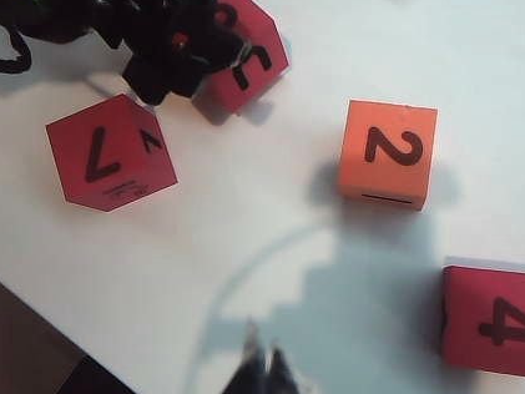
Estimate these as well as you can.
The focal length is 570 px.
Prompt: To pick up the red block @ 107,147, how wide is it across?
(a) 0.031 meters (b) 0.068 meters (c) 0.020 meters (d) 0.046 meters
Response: (b)

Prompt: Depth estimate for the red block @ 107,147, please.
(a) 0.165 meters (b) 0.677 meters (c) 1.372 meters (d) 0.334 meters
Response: (d)

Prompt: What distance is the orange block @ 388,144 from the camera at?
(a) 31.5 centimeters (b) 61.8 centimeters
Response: (a)

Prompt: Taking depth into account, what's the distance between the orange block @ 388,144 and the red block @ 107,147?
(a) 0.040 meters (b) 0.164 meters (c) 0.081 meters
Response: (b)

